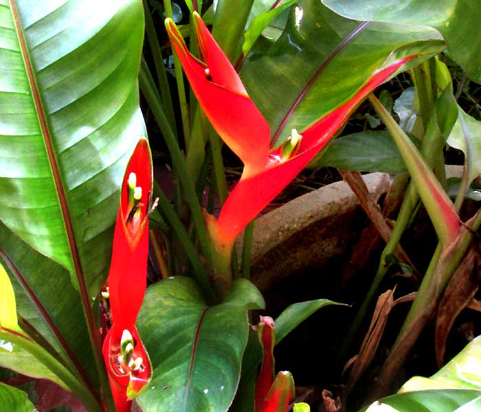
Prompt: Which one is more in the foreground, the thick green stalk at column 405, row 211 or the green stem at column 177, row 165?
Response: the green stem

Prompt: Give me the depth of the dried brown leaf at column 457, row 299. Answer in cm.
Response: Approximately 58.1 cm.

